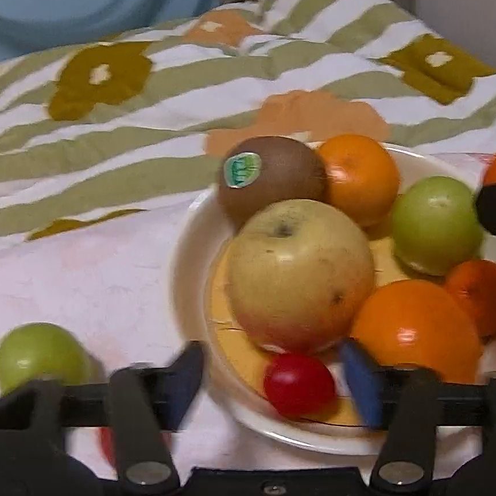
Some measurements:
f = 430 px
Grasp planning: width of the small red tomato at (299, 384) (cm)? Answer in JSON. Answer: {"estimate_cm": 2.9}
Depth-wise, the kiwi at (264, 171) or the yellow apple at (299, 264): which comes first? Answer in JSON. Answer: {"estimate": "yellow apple"}
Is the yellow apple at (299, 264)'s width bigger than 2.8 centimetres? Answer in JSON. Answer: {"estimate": true}
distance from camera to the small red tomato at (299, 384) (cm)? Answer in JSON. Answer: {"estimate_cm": 17.5}
